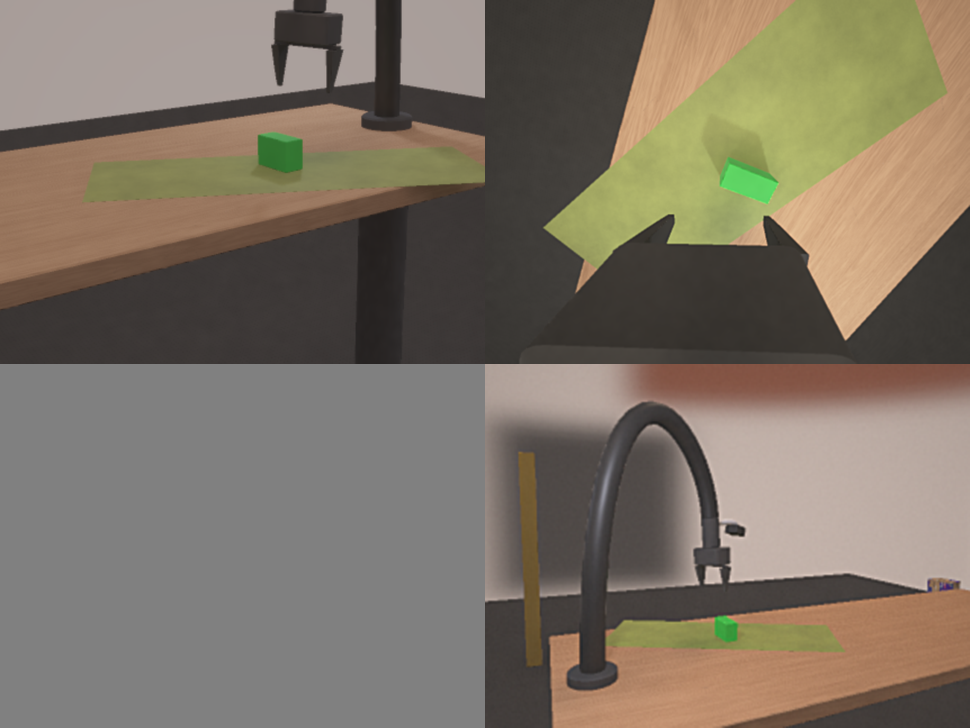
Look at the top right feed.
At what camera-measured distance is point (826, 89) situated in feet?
0.742

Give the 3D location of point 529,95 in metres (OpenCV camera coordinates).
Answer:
(-1.047, -0.459, 0.947)

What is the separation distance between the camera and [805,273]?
62mm

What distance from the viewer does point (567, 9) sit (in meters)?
0.845

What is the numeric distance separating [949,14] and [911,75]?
6.8cm

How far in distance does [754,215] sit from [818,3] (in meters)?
0.268

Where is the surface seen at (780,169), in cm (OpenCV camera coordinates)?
(7.7, -1.8, 25.5)

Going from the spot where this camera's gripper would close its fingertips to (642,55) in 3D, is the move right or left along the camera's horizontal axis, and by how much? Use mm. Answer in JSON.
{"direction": "left", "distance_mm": 92}

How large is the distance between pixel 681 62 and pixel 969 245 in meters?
2.265

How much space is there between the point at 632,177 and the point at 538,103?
120.3cm

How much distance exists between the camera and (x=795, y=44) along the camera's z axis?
21.1cm

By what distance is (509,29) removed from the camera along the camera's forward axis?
85.9cm

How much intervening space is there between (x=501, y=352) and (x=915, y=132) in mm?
2947

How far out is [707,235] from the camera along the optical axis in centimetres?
28.4

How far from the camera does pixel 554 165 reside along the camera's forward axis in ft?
3.480

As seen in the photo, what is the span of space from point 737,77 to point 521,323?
7.892 ft

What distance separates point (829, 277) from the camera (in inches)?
12.53

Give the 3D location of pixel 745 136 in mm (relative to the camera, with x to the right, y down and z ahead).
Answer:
(25, -62, 240)

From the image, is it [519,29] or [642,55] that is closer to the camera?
[642,55]

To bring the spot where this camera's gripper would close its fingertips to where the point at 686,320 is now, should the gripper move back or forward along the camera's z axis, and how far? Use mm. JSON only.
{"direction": "back", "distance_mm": 101}

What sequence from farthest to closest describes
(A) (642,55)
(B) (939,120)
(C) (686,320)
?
(B) (939,120)
(A) (642,55)
(C) (686,320)

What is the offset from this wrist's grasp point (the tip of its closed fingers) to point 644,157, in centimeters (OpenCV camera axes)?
(-10.6, -6.4, 9.8)

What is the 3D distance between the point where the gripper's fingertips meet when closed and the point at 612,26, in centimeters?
120.2

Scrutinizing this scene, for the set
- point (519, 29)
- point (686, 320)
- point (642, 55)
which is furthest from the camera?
point (519, 29)

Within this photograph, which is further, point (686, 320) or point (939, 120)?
point (939, 120)

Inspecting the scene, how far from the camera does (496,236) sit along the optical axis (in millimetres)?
1188
